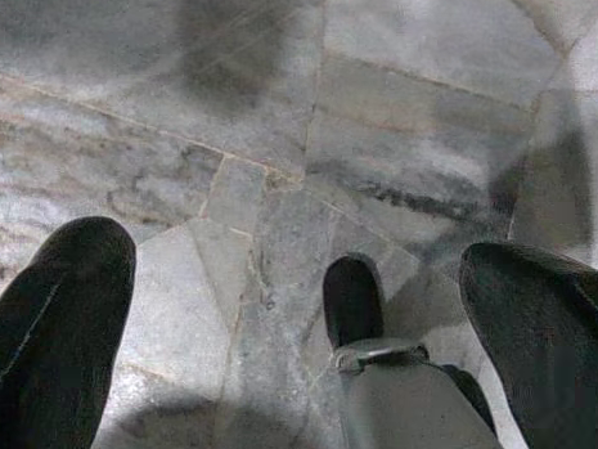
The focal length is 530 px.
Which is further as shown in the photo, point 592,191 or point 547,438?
point 592,191

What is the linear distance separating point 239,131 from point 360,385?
0.449 m

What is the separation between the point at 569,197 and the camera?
65.1 centimetres

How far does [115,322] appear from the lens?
0.088m

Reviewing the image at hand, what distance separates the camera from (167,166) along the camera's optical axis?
2.204ft

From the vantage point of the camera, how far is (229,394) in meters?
0.661

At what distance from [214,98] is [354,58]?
0.185 meters

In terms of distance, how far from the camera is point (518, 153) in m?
0.652

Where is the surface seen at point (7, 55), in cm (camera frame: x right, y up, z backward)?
(-39.7, 22.9, -68.2)

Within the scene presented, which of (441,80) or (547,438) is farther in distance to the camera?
(441,80)

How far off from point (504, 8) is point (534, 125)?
0.488 feet

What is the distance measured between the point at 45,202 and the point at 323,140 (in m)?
0.376

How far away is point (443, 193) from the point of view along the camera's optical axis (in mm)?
656

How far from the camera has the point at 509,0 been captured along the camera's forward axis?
651 mm

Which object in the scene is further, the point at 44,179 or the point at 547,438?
the point at 44,179

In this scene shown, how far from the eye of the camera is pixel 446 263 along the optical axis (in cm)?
65.9

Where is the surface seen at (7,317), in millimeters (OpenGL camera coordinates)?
(-36, -12, -63)

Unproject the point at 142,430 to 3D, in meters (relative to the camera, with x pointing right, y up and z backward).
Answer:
(-0.205, -0.269, -0.668)

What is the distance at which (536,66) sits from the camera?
650 millimetres

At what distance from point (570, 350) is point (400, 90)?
0.618 metres

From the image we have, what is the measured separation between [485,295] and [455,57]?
62.0 cm
